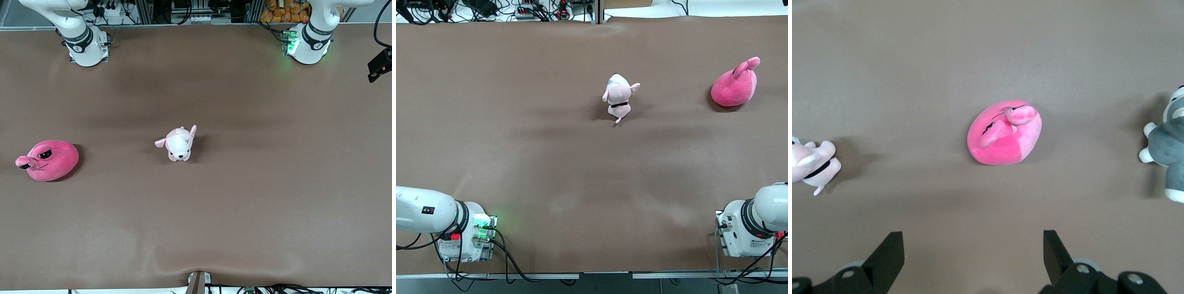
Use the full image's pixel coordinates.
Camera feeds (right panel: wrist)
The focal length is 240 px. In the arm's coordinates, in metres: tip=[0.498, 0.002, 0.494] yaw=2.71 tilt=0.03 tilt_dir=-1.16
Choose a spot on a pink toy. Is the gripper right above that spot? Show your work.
Pink toy: at (1004, 134)
Spot straight below the gripper: (986, 157)
Offset right in the picture ≈ 0.039 m
Offset up in the picture ≈ 0.056 m
Picture right, in the arm's axes = (cos(yaw), sin(yaw)) = (cos(2.71), sin(2.71)) = (-0.908, 0.418)
Picture up, in the arm's axes = (-sin(yaw), cos(yaw)) = (-0.418, -0.908)
Move = offset right * picture right + offset up * picture up = 0.039 * (-0.908, 0.418) + 0.056 * (-0.418, -0.908) = (-0.059, -0.035) m
New position = tip + move = (0.498, 0.002) + (-0.059, -0.035) = (0.439, -0.033) m
Length of the move = sqrt((-0.059)^2 + (-0.035)^2) = 0.069 m
Lined up (within 0.02 m)? 0.069 >= 0.02, so no
